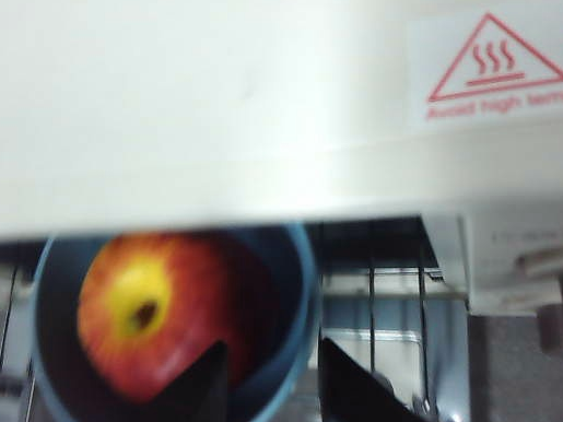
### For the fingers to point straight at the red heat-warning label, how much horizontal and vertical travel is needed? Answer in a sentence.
Getting the TCP in line with the red heat-warning label takes 1.4 in right and 2.7 in up.

